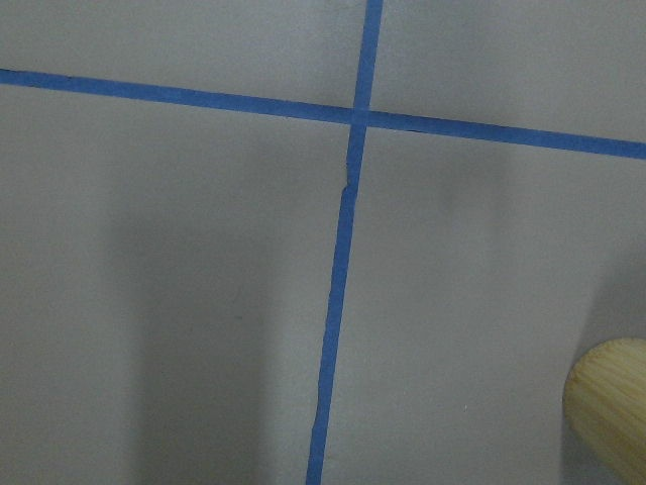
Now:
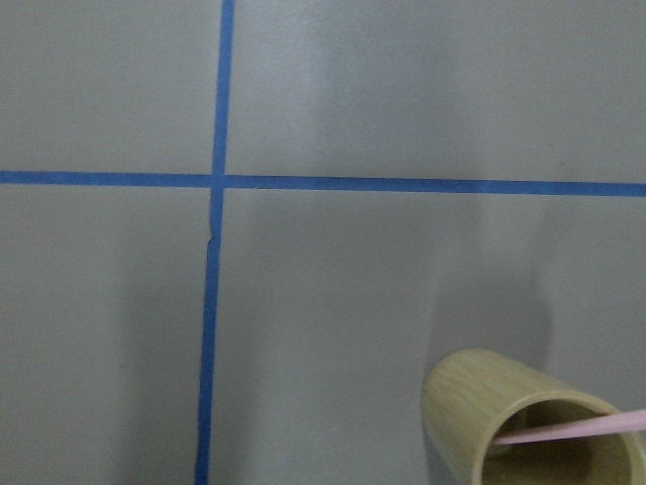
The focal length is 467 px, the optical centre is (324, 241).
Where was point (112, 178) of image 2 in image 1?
[237, 102]
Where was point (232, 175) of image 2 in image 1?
[377, 112]
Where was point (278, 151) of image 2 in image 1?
[434, 87]
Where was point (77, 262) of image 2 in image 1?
[192, 197]
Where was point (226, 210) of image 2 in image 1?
[367, 154]
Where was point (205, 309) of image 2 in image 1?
[334, 265]
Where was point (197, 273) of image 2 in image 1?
[328, 223]
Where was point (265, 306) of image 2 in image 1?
[402, 268]
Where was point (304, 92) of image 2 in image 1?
[473, 17]
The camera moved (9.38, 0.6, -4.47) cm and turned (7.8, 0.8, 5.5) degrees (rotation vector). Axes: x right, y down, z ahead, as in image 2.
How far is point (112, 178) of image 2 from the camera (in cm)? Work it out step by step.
Same point in image 1: (237, 102)
Lens distortion: small
Corrected for the turn = (237, 102) rotated by (-7.8, -0.8, -5.5) degrees = (223, 177)
Shift in x = 223 - 112 = 111 px
Pixels from centre = 223 - 324 = -101 px
Depth = (focal length * move right - pixels from centre * move ahead) / shift = (467 * 9.38 - (-101) * (-4.47)) / 111 = (4380.46 - 451.47) / 111 = 3928.99 / 111 = 35.4 cm
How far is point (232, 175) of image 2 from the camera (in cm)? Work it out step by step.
Same point in image 1: (377, 112)
Lens distortion: small
Corrected for the turn = (377, 112) rotated by (-7.8, -0.8, -5.5) degrees = (360, 174)
Shift in x = 360 - 232 = 128 px
Pixels from centre = 360 - 324 = 36 px
Depth = (focal length * move right - pixels from centre * move ahead) / shift = (467 * 9.38 - 36 * (-4.47)) / 128 = (4380.46 - (-160.92)) / 128 = 4541.38 / 128 = 35.5 cm
